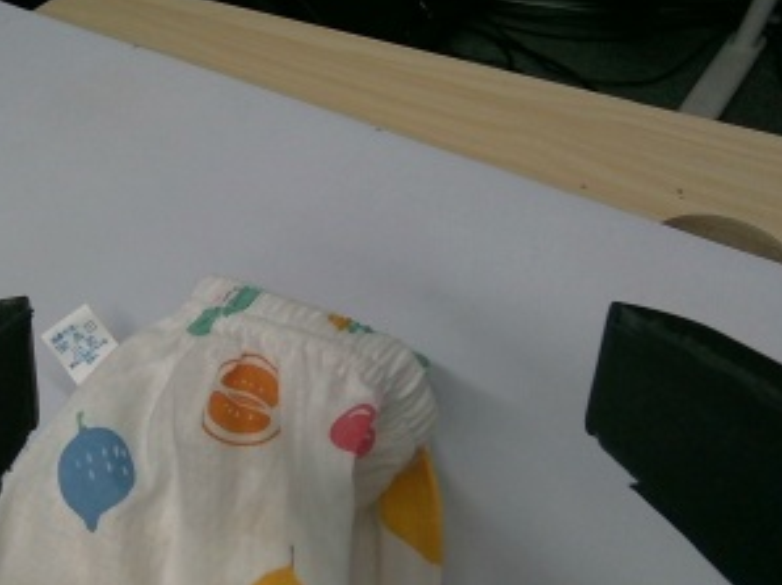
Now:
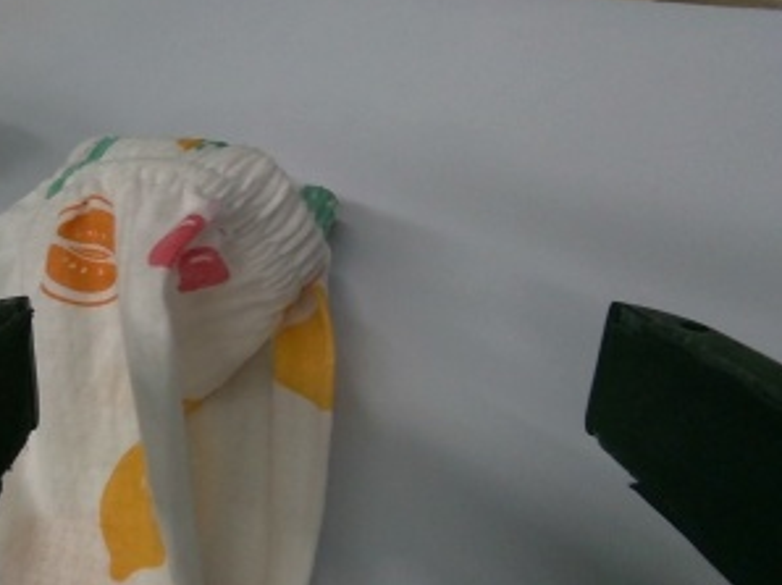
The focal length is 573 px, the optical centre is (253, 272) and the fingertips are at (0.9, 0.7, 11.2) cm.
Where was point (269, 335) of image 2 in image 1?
[385, 489]
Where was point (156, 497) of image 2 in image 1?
out of view
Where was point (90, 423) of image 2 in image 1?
[231, 548]
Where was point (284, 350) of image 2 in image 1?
[396, 503]
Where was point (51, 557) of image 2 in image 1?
out of view
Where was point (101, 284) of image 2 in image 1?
[249, 427]
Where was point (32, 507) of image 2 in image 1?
out of view
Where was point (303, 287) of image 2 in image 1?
[416, 451]
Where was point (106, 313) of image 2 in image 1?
[252, 454]
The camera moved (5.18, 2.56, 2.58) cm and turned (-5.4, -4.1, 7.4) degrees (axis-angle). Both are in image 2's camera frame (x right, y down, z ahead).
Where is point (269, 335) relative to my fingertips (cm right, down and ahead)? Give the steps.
In image 1: (385, 489)
Lens distortion: small
Without the rotation = (385, 489) rotated by (5.4, 4.1, -7.4) degrees = (448, 412)
Disparity in x = 448 - 269 = 179 px
Pixels from centre = 448 - 253 = 195 px
Depth = (focal length * move right - pixels from centre * move ahead) / disparity = (573 * 5.18 - 195 * 2.58) / 179 = (2968.14 - 503.1) / 179 = 2465.04 / 179 = 13.8 cm
Right of the camera = (x - centre x) * depth / focal length = (269 - 253) * 13.8 / 573 = 0.4 cm
Down from the camera = (y - centre y) * depth / focal length = (335 - 272) * 13.8 / 573 = 1.5 cm
Offset = (right, down, depth) - fingertips = (0.4, 1.5, 13.8) - (0.9, 0.7, 11.2) = (-0.5, 0.8, 2.6) cm
Would closing now pinch that exact spot? no
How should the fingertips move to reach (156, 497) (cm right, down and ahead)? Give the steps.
In image 1: out of view, so can't triangulate
Depth by eye ≈ 11.4 cm
Right of the camera = (x - centre x) * depth / focal length = (156 - 253) * 11.4 / 573 = -1.9 cm
Down from the camera = (y - centre y) * depth / focal length = (497 - 272) * 11.4 / 573 = 4.5 cm
Offset = (right, down, depth) - fingertips = (-1.9, 4.5, 11.4) - (0.9, 0.7, 11.2) = (-2.8, 3.8, 0.2) cm
Would closing now pinch that exact spot? no
